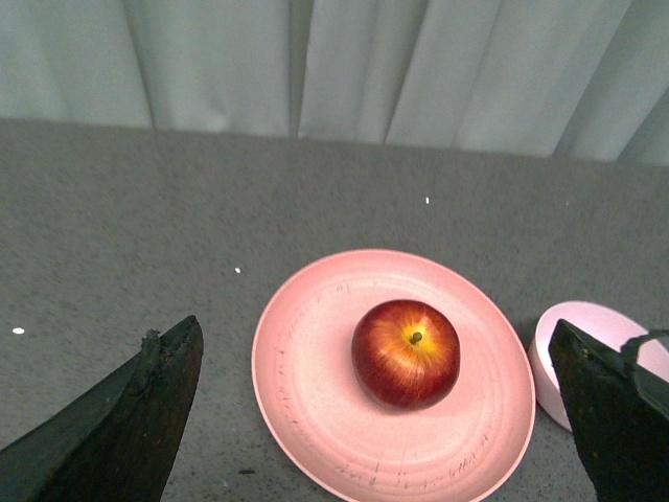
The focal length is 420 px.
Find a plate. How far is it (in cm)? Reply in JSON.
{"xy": [454, 450], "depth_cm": 31.3}
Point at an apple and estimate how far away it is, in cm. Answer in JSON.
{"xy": [405, 345], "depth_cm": 28.6}
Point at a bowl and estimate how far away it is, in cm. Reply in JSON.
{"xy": [600, 321], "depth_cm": 37.4}
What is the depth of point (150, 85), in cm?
53.8
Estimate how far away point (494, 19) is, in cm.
48.9
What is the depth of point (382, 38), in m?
0.50
